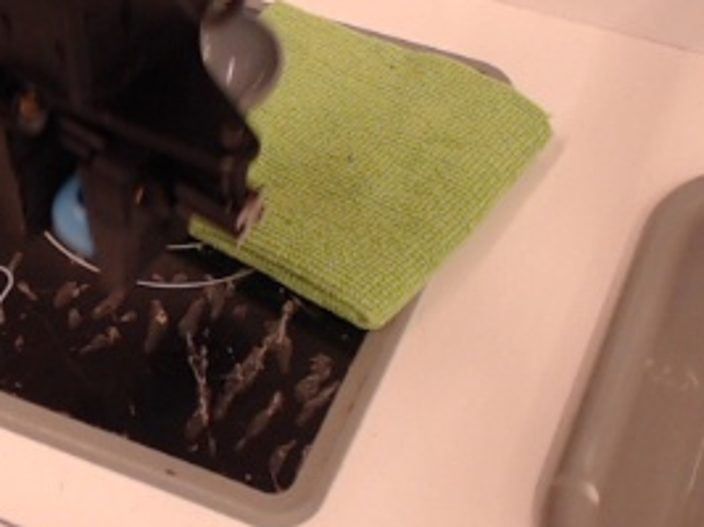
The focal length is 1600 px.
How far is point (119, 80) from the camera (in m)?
0.363
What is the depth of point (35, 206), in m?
0.417
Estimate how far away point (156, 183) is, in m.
0.371
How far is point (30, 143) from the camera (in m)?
0.401
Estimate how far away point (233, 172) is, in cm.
35.4
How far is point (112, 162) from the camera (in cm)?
36.8
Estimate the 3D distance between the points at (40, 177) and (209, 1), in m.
0.068
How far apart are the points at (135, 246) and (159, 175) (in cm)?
2.2
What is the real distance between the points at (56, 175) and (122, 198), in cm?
5.2
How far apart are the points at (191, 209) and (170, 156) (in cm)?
1.3
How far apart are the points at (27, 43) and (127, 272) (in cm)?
6.8
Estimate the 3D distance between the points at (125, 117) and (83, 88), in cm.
1.1
